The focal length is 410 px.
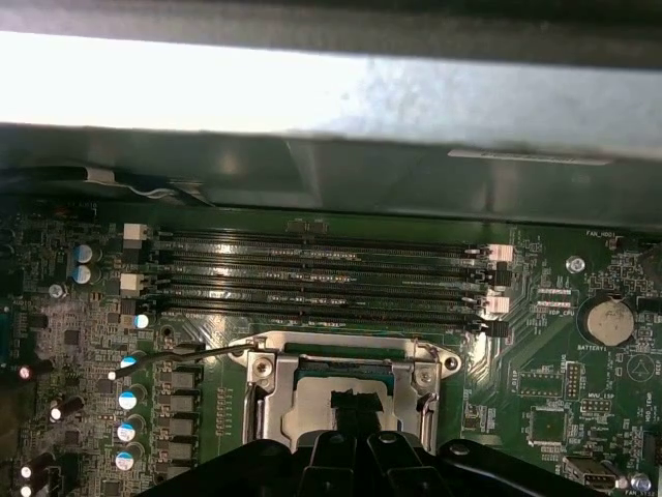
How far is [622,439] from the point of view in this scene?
18.3 centimetres

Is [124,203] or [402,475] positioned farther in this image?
[124,203]

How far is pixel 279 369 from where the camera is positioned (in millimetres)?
176

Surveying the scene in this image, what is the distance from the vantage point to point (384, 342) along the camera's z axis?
0.181m

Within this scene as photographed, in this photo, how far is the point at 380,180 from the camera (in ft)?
0.360

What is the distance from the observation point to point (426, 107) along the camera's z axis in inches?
1.24

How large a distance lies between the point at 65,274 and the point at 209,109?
0.190 m

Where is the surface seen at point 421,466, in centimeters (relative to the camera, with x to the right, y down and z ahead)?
(2.2, 5.2, 9.9)

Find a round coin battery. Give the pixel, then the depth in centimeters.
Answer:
[609, 322], 17.6 centimeters

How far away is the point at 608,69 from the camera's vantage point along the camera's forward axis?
0.102 feet

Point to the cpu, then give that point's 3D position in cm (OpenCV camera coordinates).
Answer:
[311,393], at (-0.8, 6.1, 17.8)

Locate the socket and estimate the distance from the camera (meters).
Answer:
(264, 398), 0.178 meters

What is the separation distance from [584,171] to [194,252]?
15.1 centimetres

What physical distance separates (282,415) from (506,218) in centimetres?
12.9

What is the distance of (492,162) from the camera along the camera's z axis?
81 mm

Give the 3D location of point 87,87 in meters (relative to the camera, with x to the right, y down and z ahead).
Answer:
(-0.019, -0.013, 0.032)

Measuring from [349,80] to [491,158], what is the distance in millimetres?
56

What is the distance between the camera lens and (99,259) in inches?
7.23

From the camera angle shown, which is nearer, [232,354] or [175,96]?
[175,96]
